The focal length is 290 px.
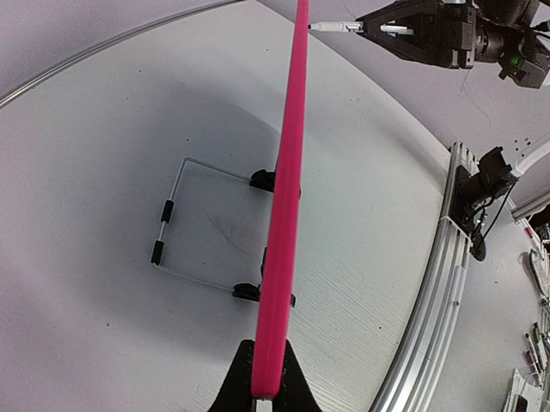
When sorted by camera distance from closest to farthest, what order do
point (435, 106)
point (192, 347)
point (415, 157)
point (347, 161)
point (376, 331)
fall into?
1. point (192, 347)
2. point (376, 331)
3. point (347, 161)
4. point (415, 157)
5. point (435, 106)

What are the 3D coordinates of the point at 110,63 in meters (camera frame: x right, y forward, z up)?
(-0.277, 0.427, 0.241)

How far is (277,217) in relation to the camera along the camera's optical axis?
6.8cm

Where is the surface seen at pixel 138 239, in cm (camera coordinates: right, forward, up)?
(-15.2, 32.0, -4.5)

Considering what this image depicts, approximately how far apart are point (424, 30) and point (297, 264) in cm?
31.4

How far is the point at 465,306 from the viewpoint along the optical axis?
443 mm

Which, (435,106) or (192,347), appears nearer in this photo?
(192,347)

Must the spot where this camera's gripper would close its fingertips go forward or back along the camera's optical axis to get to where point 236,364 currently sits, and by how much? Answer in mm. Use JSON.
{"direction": "back", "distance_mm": 19}

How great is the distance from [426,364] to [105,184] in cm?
52.9

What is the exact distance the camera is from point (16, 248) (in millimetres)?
256

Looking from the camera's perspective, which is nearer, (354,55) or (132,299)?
(132,299)

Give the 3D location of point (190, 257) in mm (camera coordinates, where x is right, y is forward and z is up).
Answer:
(-91, 333, -68)

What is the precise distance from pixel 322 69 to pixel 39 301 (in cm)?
68.4

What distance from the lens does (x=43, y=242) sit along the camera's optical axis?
0.896 ft

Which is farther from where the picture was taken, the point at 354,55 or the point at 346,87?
the point at 354,55

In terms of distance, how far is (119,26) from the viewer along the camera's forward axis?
1.555ft

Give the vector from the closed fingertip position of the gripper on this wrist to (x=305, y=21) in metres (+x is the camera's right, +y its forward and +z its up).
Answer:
(0.018, 0.032, 0.140)

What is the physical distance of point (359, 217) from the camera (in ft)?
1.48

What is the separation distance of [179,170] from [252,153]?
4.53 inches

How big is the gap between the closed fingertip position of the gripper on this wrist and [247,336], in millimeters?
244

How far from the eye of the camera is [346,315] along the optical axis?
36.6 centimetres

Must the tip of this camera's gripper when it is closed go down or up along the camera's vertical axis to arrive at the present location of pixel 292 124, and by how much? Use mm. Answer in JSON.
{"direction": "up", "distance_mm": 74}

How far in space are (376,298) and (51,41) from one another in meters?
0.68

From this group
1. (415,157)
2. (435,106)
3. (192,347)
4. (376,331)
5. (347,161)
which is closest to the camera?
(192,347)

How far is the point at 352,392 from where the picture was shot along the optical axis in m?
0.32

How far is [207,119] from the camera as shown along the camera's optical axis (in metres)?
0.44

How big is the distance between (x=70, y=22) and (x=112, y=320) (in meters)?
0.49
